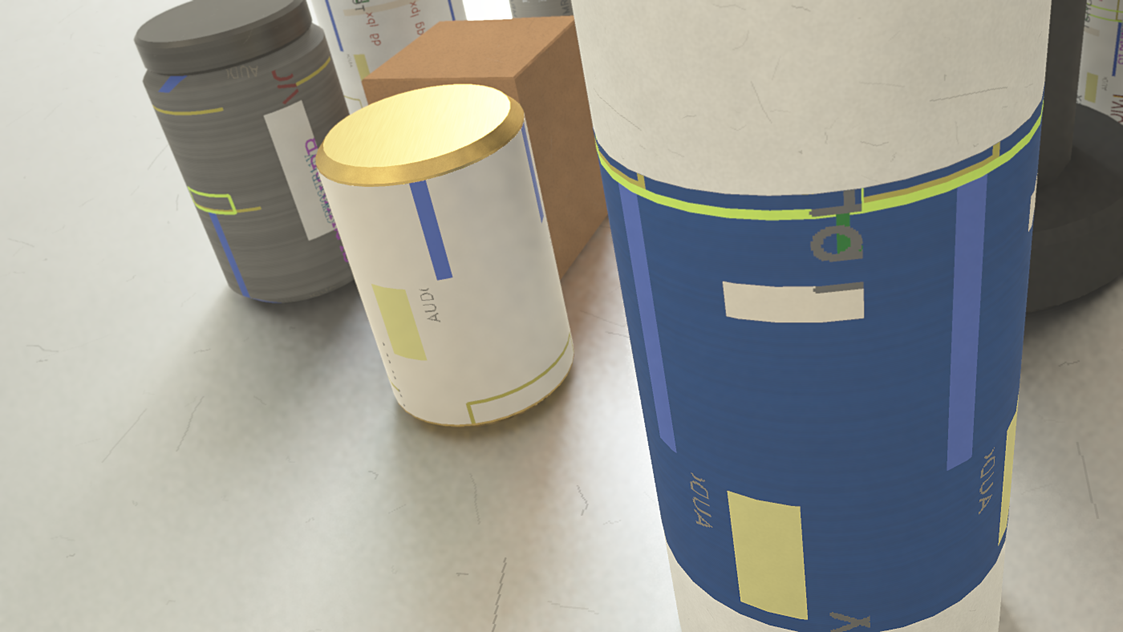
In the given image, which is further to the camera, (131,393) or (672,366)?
(131,393)

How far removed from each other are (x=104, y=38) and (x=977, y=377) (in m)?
0.972

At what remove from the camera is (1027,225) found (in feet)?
0.652

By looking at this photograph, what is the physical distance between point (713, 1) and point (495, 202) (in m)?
0.188

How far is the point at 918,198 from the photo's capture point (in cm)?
17.6

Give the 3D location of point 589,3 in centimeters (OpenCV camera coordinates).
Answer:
(0.5, -5.5, 18.2)

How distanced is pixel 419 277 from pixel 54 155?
1.641ft

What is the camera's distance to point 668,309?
8.12 inches

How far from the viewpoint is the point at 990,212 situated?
0.605 ft

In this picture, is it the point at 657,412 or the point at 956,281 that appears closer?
the point at 956,281

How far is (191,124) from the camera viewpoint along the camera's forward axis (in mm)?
439

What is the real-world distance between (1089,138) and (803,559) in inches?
10.97

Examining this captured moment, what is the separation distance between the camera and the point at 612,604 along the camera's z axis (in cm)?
30.7

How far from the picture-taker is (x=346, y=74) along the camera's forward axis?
592 mm

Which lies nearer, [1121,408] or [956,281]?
[956,281]

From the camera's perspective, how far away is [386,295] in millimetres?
358

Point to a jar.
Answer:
(252,137)

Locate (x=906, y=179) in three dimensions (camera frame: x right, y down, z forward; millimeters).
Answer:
(58, -23, 173)
